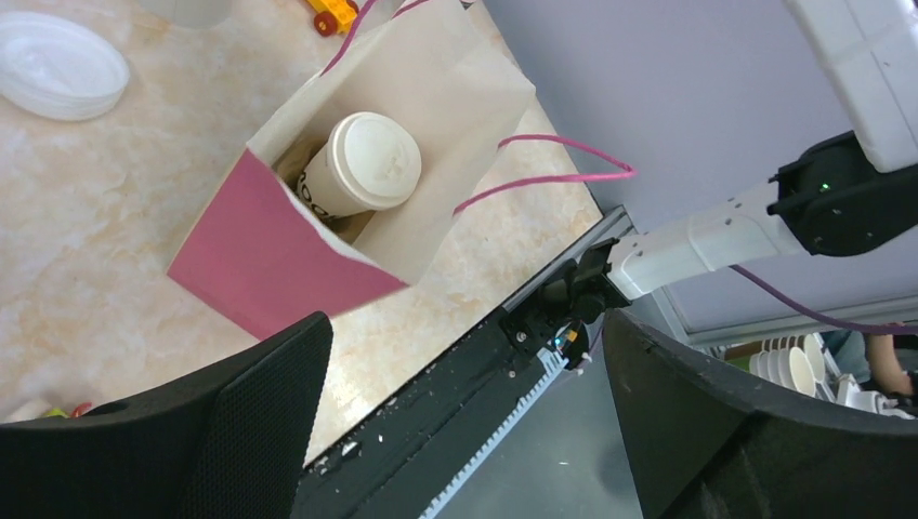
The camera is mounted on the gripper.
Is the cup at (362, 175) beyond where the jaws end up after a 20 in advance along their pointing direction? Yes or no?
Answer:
no
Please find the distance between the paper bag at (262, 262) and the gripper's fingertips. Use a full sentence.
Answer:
Right now, the paper bag is 7.7 in from the gripper tips.
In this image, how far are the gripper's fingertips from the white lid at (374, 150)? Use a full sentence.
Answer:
The Euclidean distance from the gripper fingertips to the white lid at (374, 150) is 11.8 in.
